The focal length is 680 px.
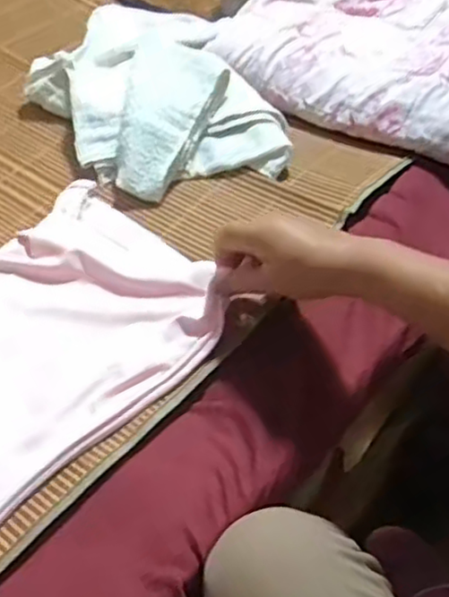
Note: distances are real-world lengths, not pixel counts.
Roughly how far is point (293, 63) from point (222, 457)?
1.678ft

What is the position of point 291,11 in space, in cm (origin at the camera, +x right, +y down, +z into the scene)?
(8.6, -34.5, 87.8)

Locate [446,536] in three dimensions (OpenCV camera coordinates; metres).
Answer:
(0.301, 0.323, 0.855)

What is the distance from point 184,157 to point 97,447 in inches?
14.53

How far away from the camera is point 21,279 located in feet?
2.188

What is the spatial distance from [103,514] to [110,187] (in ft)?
1.300

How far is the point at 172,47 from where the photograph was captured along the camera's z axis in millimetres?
837

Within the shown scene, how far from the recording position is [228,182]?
2.524ft

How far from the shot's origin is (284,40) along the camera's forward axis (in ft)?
2.828

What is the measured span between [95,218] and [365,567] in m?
0.447

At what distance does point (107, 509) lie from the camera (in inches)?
19.92

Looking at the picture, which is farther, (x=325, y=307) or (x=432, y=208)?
(x=432, y=208)

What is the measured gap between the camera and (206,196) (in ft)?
2.510

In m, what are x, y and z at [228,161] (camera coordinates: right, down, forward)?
(0.008, -0.147, 0.779)

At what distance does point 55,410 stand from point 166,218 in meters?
0.272

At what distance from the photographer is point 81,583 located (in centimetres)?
47.4

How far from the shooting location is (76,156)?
0.803 m

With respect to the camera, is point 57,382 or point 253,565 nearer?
point 253,565

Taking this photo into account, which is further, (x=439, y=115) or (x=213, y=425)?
(x=439, y=115)

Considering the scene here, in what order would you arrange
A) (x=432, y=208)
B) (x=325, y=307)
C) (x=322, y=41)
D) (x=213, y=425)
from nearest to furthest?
(x=213, y=425) < (x=325, y=307) < (x=432, y=208) < (x=322, y=41)

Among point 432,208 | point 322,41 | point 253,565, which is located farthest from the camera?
point 322,41

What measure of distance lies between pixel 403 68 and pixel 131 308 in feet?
1.374

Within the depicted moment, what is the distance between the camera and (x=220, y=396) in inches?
23.05
